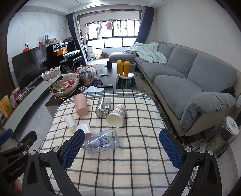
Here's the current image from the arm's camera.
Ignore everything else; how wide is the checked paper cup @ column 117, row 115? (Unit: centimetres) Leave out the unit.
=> 6.1
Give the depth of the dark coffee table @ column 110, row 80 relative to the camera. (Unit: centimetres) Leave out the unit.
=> 99.9
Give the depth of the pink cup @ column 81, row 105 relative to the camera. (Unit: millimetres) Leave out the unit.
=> 425
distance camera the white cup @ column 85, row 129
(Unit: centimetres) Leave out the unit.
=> 31.4
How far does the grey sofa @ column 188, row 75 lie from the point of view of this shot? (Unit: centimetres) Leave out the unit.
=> 113.1
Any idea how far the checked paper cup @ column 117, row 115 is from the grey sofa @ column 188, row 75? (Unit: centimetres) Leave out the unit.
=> 139.9
